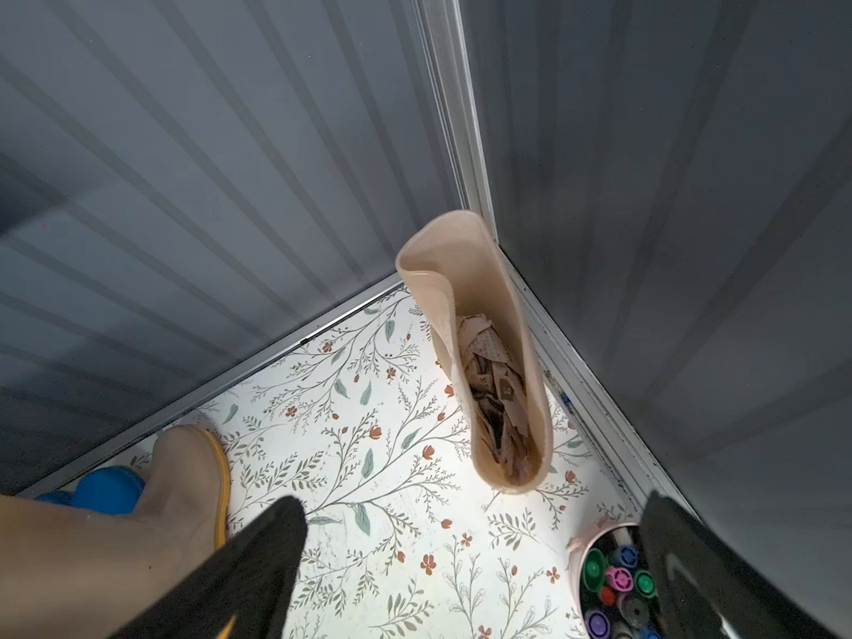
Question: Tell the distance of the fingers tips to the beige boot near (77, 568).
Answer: Around 389 mm to the beige boot near (77, 568).

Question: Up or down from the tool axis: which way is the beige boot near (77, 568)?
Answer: Move the gripper down.

